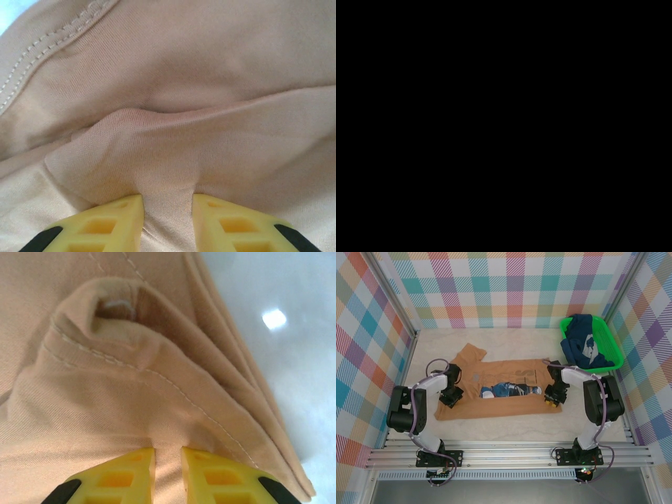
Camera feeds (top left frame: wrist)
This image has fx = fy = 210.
jaw tip to the tan-orange t-shirt seen at <184, 79> distance: 5.6 cm
